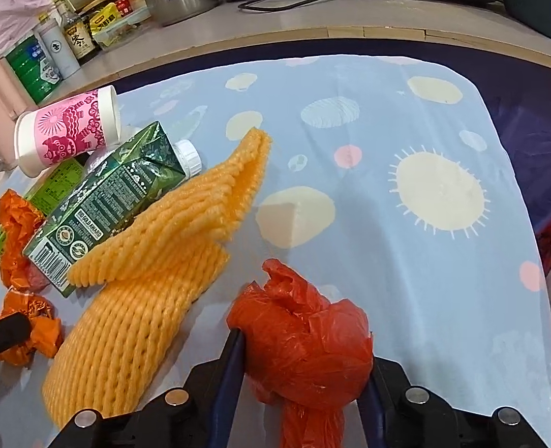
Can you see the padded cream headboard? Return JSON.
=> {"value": false}
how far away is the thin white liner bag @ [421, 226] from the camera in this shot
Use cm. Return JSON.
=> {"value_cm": null}
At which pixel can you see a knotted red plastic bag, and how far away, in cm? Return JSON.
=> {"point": [300, 324], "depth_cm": 9.3}
